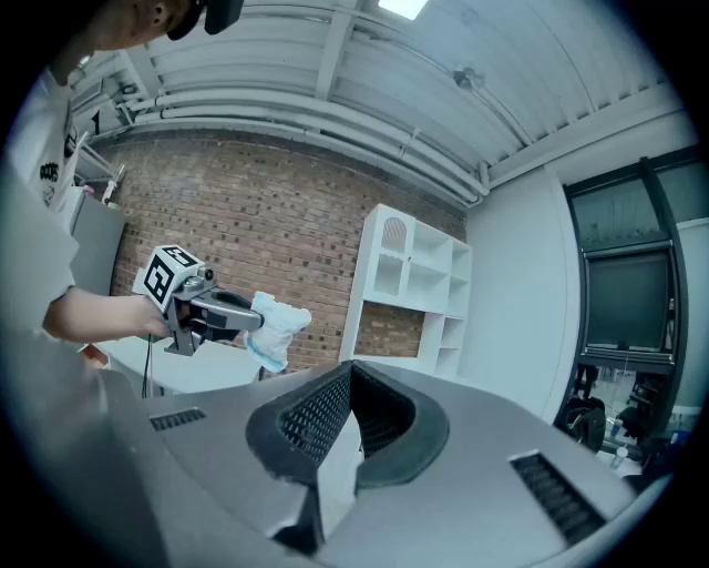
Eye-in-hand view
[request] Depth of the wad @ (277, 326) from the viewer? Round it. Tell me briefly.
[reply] The camera is 0.2 meters from the wad @ (277, 326).
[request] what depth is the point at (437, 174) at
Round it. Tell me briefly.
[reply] I'd estimate 1.4 meters.
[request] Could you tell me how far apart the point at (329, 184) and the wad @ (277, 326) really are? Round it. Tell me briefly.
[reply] I'd say 1.4 meters.
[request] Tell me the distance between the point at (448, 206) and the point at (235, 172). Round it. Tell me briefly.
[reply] They're about 2.2 meters apart.
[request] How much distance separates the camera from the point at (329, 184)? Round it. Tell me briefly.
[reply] I'd say 1.3 meters.
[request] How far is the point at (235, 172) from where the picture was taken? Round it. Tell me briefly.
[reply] I'd estimate 1.1 meters.
